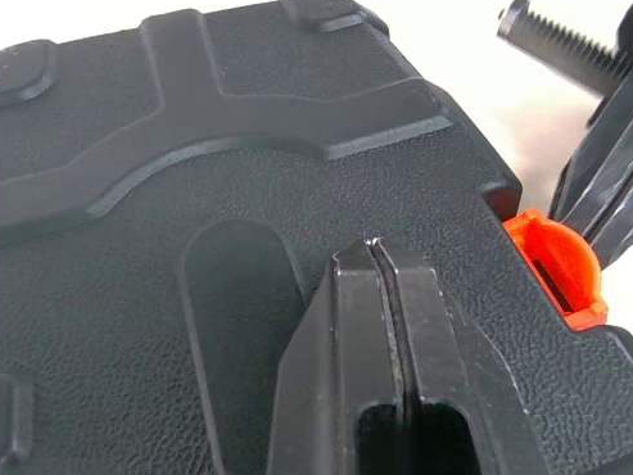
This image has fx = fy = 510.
**Question:** How far is the point at (208, 403) located from the point at (211, 473), in centimeters? Format: JSON
**Answer:** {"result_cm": 1.2}

**Question:** Can you estimate how far the point at (468, 164) is from the point at (564, 464), in centimeters? Format: JSON
**Answer:** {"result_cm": 7.4}

**Question:** The point at (450, 162) and the point at (208, 403): which one is nearer to the camera? Format: JSON
**Answer:** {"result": "point at (208, 403)"}

